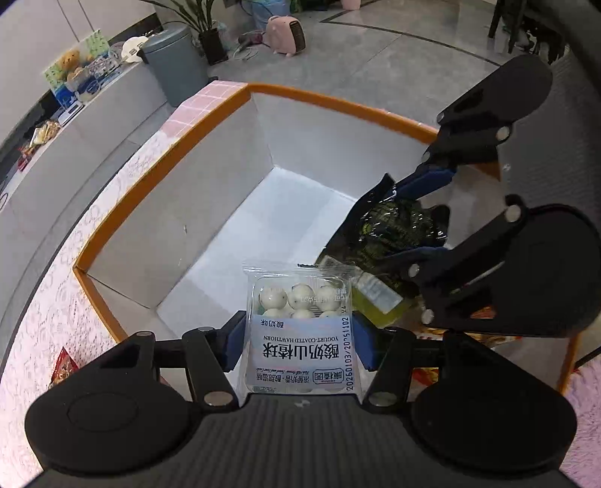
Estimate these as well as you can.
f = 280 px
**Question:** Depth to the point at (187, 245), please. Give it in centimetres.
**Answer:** 24.7 centimetres

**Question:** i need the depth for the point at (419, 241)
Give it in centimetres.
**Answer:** 17.0 centimetres

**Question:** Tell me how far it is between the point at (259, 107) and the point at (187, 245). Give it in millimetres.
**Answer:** 146 millimetres

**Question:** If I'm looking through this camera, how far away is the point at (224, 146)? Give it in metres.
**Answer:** 0.229 metres

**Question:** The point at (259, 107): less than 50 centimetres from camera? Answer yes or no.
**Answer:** Yes

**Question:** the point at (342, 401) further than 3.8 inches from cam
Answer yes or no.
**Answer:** No

